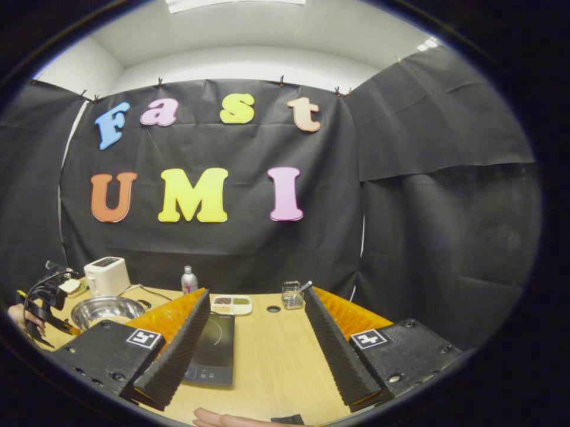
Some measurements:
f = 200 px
- Point (309,166) is how far from point (122,142)?
Options: 1139 millimetres | 758 millimetres
- 1139 millimetres
- Range to point (146,165)?
Options: 810 millimetres | 1156 millimetres
- 810 millimetres
- From this vantage point, how far off is point (215,197)?
Options: 1897 millimetres | 913 millimetres | 3939 millimetres
- 913 millimetres
- Which is closer to where the photo was taken from, point (119,171) or point (126,278)?
Options: point (119,171) | point (126,278)
- point (126,278)
- Estimate the true distance between point (146,165) and point (215,197).
Options: 1169 millimetres | 469 millimetres | 1847 millimetres | 740 millimetres
- 469 millimetres
